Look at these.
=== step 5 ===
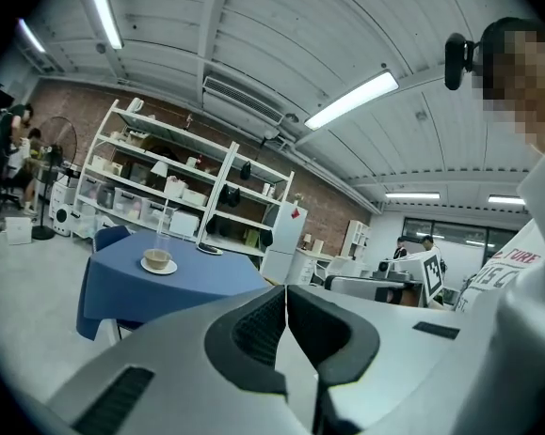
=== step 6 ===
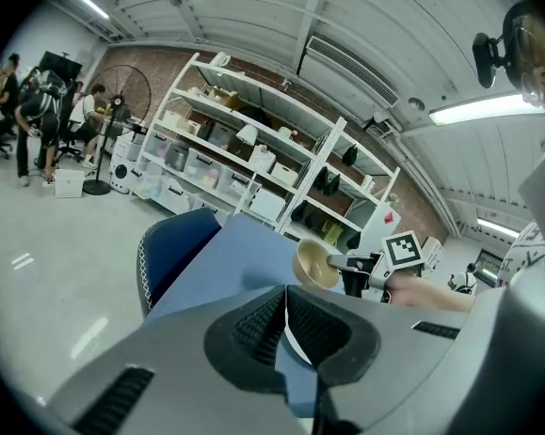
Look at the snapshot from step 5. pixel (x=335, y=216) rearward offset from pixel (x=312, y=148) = 0.79m
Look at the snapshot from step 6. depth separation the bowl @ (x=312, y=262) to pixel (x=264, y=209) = 1.11m
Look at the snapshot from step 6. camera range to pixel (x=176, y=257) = 0.28m
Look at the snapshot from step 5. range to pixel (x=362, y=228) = 3.65m
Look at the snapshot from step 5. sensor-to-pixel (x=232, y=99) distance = 1.61m
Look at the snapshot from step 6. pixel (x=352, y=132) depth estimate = 1.84m
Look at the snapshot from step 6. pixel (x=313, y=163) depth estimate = 1.38m
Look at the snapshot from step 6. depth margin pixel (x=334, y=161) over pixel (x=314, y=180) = 0.53m
